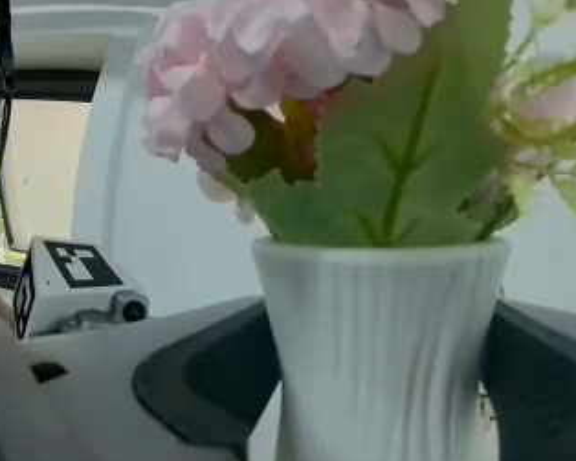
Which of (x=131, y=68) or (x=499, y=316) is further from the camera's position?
(x=131, y=68)

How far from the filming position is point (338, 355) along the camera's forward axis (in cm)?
6.9

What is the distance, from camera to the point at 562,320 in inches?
1.94

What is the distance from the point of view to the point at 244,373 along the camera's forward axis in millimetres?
80

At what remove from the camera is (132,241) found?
883mm

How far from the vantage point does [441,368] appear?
0.209 feet

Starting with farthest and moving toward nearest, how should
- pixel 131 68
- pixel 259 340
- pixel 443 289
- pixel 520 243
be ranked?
pixel 131 68 > pixel 520 243 > pixel 259 340 > pixel 443 289

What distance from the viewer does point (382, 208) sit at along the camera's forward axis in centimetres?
6.0

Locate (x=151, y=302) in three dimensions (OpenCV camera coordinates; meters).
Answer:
(-0.428, 0.228, 0.892)

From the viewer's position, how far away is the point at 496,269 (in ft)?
0.19

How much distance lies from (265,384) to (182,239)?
87.2 centimetres

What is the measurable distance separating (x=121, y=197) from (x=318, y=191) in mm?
977

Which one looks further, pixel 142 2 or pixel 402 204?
pixel 142 2

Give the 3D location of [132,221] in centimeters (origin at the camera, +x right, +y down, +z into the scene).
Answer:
(-48.8, -1.4, 88.2)

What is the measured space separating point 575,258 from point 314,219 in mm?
479

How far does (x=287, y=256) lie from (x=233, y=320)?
0.086ft

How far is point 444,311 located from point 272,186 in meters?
0.05

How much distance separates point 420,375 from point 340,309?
0.03m

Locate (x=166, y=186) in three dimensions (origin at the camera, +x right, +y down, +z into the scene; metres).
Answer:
(-0.389, -0.126, 0.891)

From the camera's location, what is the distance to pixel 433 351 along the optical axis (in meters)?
0.06

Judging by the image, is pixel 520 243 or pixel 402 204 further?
pixel 520 243

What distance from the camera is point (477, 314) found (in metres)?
0.06

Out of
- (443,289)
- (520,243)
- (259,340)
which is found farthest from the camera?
(520,243)
